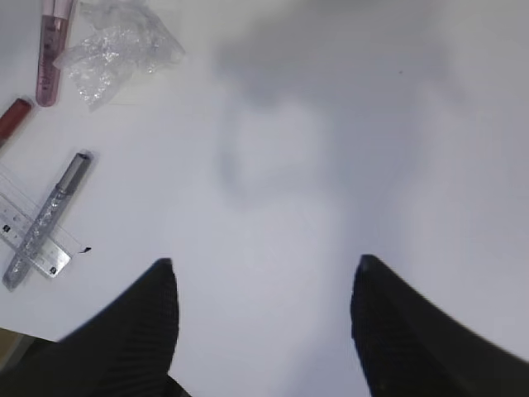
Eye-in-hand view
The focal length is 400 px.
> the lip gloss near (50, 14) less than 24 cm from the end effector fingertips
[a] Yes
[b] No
[b] No
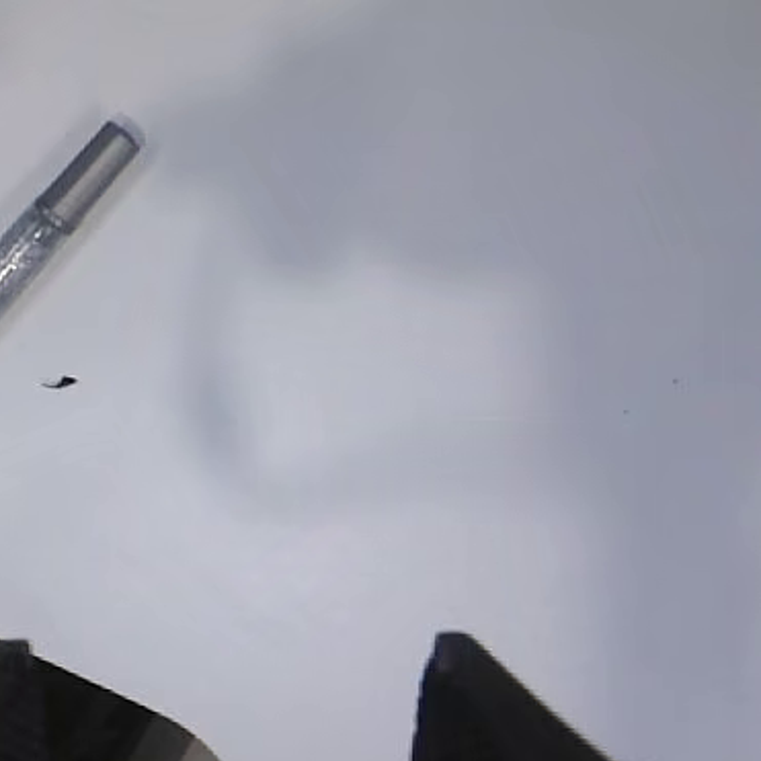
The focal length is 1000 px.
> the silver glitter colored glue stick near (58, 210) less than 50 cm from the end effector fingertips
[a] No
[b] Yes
[b] Yes
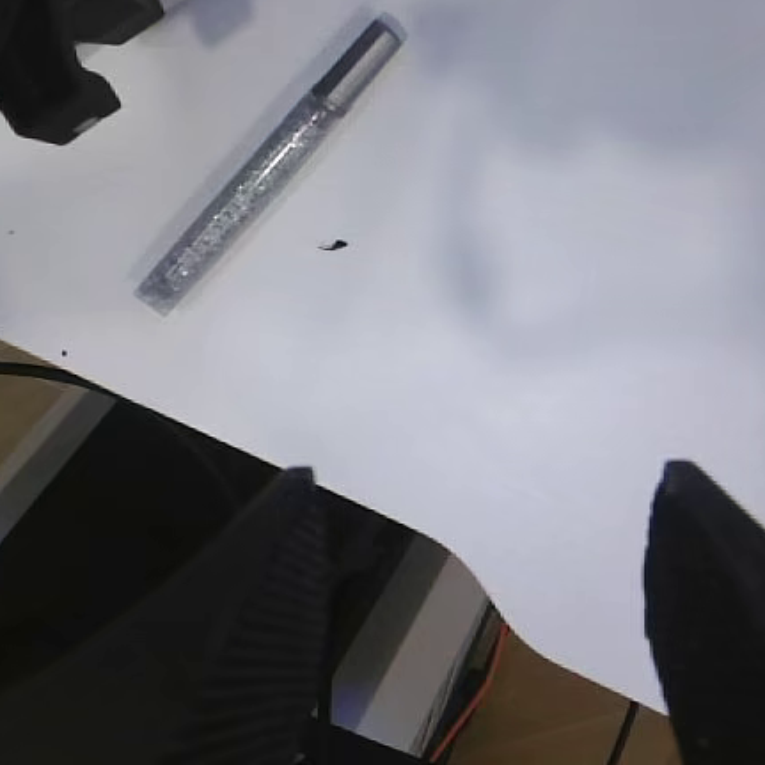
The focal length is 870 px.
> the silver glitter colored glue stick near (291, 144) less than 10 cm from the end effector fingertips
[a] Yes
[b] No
[b] No
